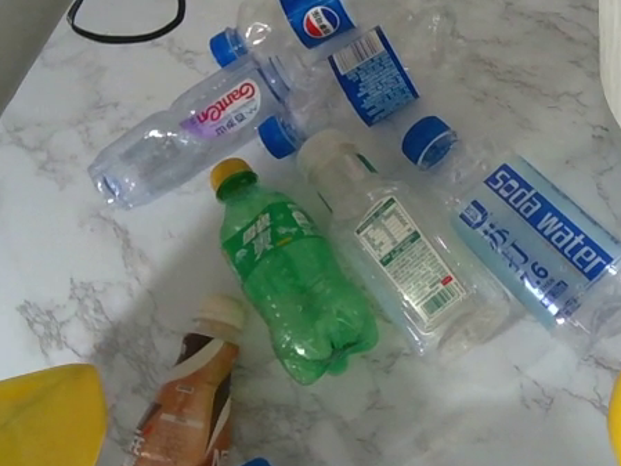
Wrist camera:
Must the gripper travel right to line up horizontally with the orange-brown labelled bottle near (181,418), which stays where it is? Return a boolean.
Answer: false
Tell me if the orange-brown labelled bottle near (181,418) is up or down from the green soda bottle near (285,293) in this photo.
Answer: down
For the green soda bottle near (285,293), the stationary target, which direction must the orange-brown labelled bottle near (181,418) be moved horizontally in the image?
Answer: right
